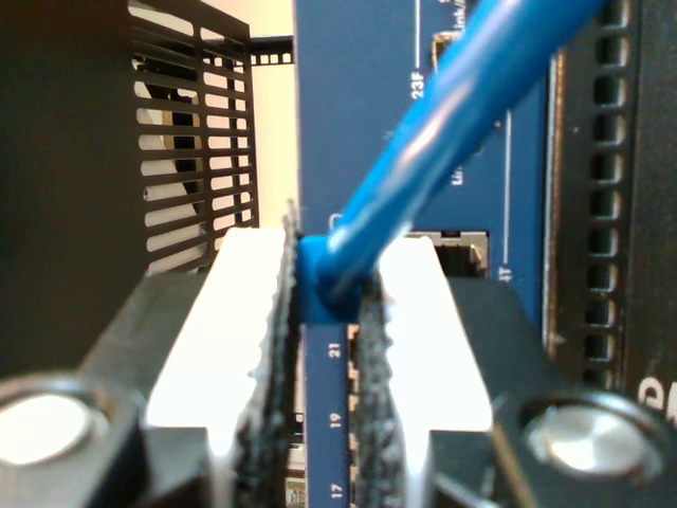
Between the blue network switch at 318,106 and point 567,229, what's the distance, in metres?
0.048 m.
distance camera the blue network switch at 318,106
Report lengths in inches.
4.6 in.
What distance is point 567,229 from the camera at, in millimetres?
102 mm.
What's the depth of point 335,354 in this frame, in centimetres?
12.8 cm.
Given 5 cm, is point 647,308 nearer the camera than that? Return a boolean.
False
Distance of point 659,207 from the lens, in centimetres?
9.7 cm.
